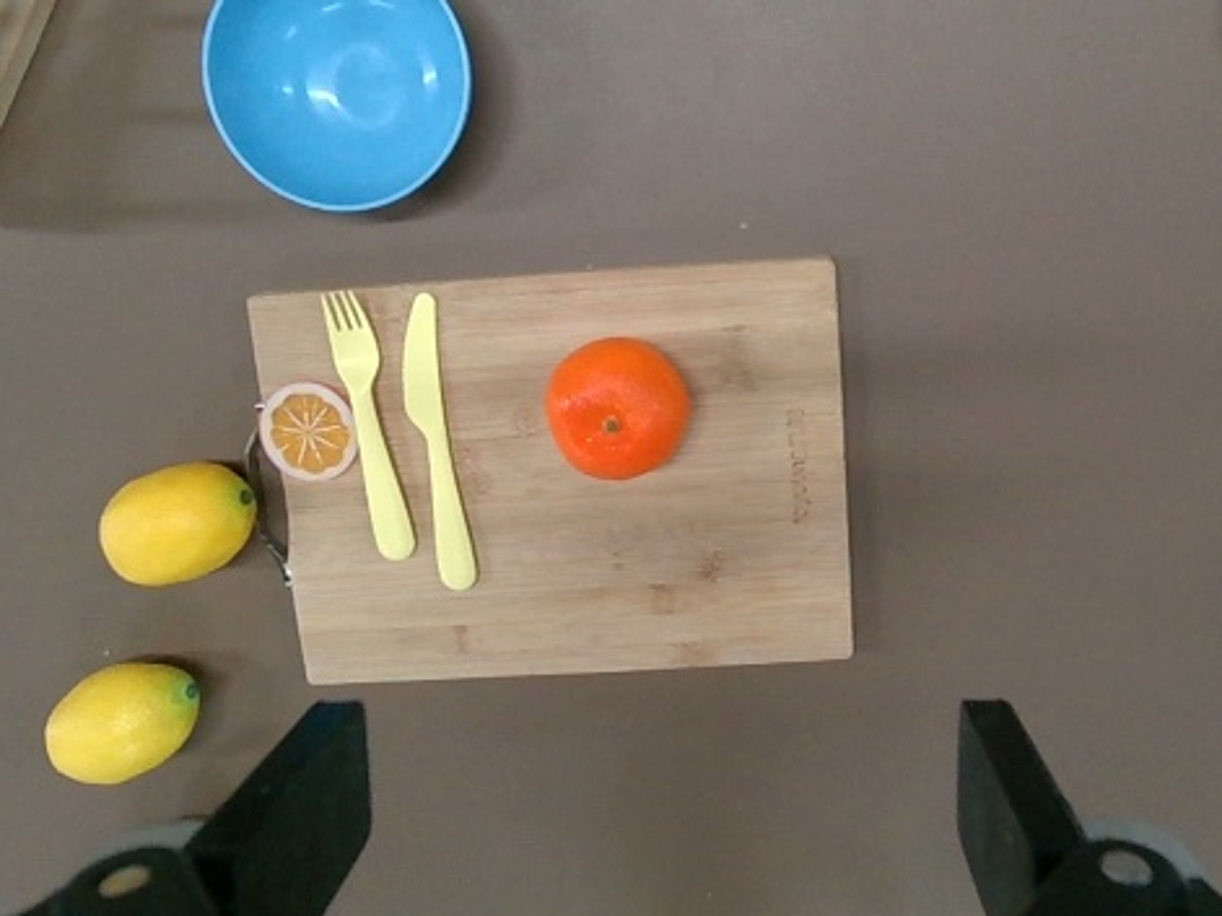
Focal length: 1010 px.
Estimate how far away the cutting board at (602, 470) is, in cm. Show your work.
Real size ≈ 32.1 cm
Edges: (287, 487), (842, 458)
Apparent size = √((842 - 287)² + (487 - 458)²) = 556 px
Distance = focal length × real size / apparent size = 1010 × 32.1 / 556 = 58.3 cm
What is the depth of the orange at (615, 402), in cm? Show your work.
Real size ≈ 7.5 cm
Edges: (586, 344), (650, 471)
Apparent size = √((650 - 586)² + (471 - 344)²) = 142 px
Distance = focal length × real size / apparent size = 1010 × 7.5 / 142 = 53.3 cm
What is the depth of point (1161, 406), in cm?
57.3
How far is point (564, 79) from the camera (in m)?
0.550
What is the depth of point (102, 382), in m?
0.585
